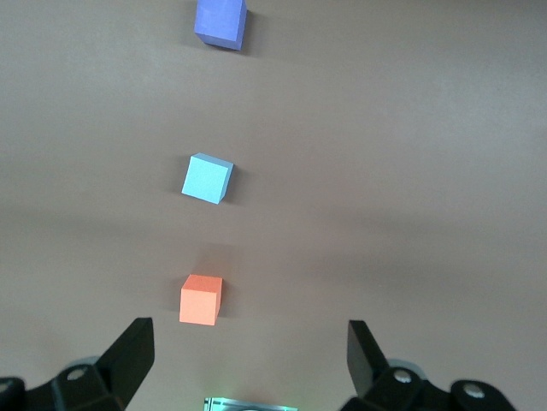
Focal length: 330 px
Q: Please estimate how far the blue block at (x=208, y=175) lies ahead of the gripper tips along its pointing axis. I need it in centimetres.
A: 35.0
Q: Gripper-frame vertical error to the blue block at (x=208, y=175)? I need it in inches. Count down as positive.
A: -2.6
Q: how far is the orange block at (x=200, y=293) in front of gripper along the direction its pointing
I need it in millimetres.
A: 381
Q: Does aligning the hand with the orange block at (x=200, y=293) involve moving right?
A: Nope
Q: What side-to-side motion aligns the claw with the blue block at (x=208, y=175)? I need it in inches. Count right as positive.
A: -3.5
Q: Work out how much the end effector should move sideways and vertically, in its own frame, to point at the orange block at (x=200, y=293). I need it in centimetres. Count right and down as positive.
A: -11.2, 13.0
